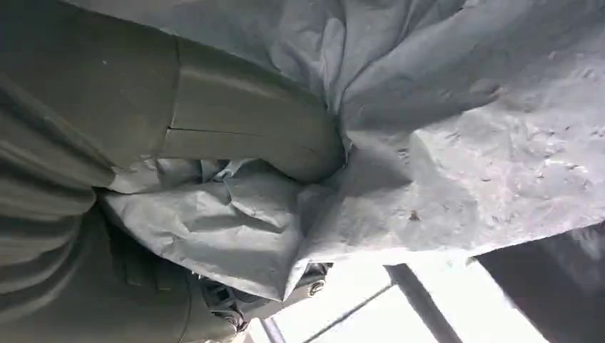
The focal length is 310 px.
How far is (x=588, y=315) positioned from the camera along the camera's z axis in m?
0.238

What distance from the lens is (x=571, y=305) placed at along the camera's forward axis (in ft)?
0.798

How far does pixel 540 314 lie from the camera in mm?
252

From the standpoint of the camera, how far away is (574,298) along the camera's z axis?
0.243 meters

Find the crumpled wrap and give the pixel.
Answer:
(441, 156)

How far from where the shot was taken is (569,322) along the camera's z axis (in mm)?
243

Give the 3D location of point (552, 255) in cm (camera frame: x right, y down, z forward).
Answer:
(20.7, 6.8, 25.3)

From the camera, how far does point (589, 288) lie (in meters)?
0.239

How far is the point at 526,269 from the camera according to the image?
26.1cm

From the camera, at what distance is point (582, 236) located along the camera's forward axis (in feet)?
0.804

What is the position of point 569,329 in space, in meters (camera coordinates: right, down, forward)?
(0.211, 0.123, 0.243)

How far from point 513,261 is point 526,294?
27 millimetres
